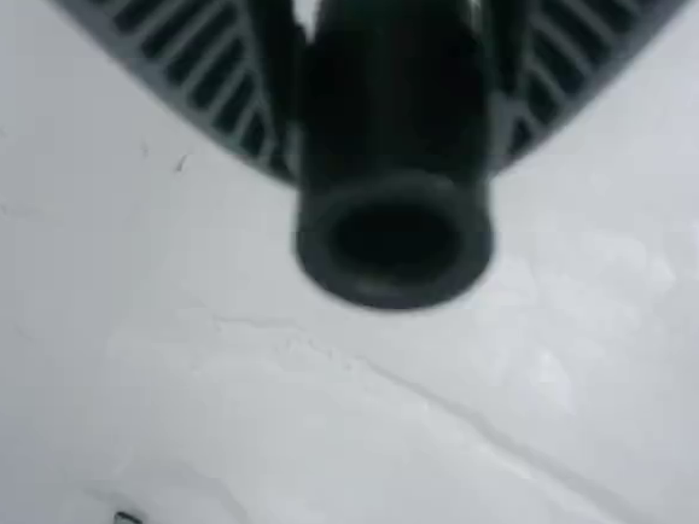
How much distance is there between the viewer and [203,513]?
276 mm

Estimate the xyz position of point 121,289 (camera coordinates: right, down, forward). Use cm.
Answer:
(-11.9, 1.4, 28.5)

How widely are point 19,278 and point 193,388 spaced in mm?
109

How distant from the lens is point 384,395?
0.914 feet

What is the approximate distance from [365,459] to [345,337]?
0.062m

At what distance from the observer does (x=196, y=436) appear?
0.279m

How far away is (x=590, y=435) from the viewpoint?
274mm

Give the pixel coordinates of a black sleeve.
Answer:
(395, 234)

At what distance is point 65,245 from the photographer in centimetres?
28.7

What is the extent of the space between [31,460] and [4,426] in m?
0.023

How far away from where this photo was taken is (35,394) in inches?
11.12

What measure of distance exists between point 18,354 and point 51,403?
1.23 inches

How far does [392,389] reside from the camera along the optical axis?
0.279m

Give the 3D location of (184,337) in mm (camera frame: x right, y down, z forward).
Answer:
(-86, 39, 283)

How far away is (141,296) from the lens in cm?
28.4
